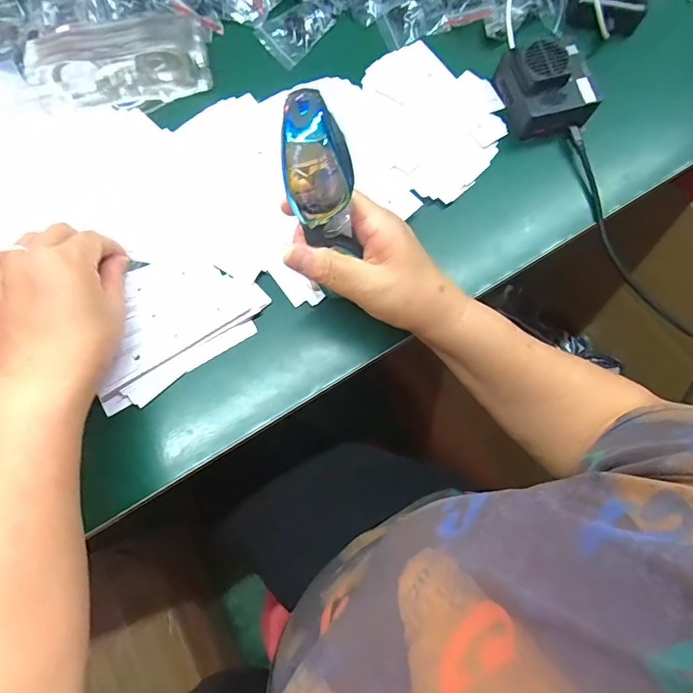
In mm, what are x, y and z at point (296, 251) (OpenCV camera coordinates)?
(-32, -61, 288)

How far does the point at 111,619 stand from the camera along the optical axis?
2.335ft

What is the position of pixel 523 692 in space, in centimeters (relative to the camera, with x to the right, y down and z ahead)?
(7.1, 13.8, 17.9)

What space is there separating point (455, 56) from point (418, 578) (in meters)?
0.49

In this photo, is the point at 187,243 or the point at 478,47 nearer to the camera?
the point at 187,243

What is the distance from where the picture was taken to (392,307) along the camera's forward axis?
0.30 m

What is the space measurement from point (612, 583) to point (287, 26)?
1.730ft

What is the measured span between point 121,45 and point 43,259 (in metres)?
0.25

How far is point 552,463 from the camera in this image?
385 mm

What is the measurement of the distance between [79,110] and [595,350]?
34.46 inches

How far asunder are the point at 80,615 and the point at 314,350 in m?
0.23

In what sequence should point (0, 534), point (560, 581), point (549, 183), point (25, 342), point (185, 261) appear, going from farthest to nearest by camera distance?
point (549, 183)
point (185, 261)
point (25, 342)
point (0, 534)
point (560, 581)

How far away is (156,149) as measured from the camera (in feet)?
1.37

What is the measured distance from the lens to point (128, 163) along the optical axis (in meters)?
0.42

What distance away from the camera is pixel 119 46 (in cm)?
41.5

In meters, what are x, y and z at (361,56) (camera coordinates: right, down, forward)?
(0.015, -0.289, 0.445)

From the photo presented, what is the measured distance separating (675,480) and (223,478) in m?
0.51

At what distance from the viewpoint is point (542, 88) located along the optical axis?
1.314ft

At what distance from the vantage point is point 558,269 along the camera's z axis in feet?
2.72

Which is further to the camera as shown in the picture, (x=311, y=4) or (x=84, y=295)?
(x=311, y=4)

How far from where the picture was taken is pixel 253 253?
0.38 meters

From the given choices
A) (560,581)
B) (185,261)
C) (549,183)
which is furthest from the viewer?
(549,183)

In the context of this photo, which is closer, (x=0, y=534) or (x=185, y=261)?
(x=0, y=534)
